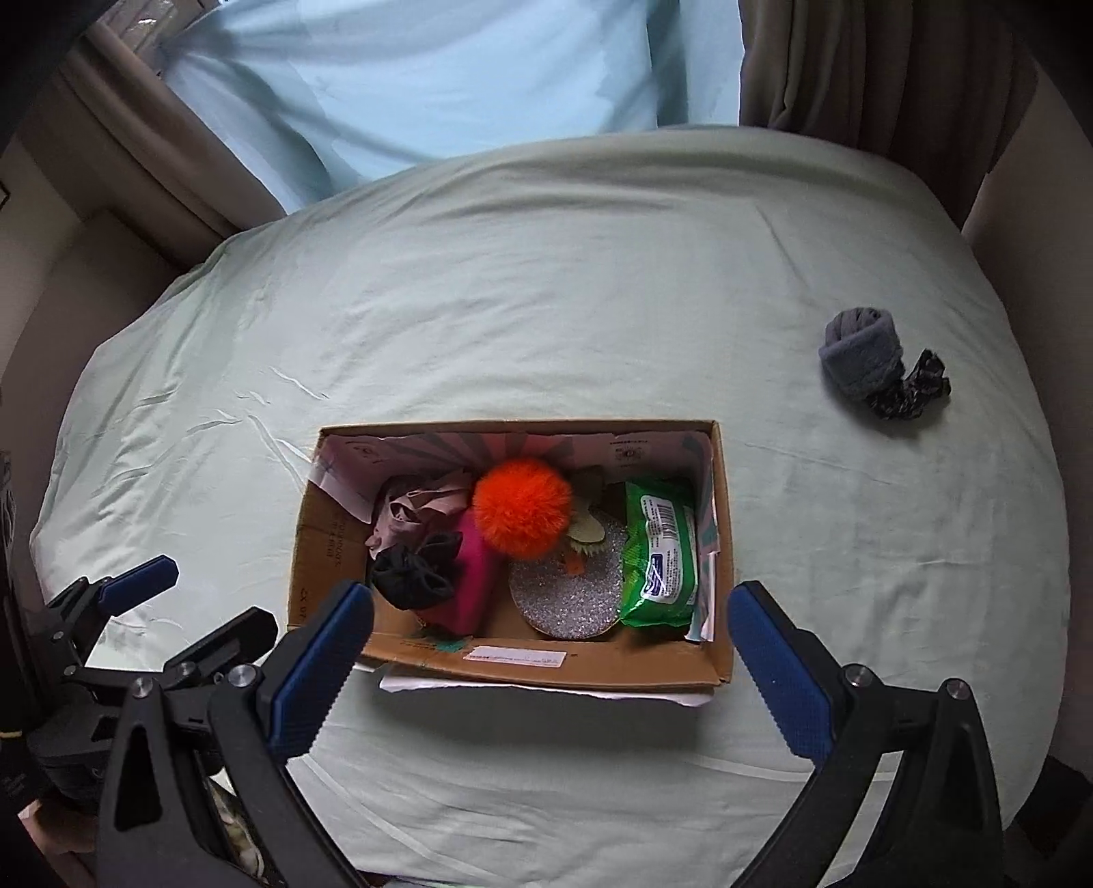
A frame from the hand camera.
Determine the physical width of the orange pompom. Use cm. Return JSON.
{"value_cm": 6.7}
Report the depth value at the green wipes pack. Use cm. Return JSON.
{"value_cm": 26.5}
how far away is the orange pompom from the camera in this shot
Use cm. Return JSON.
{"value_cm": 27.1}
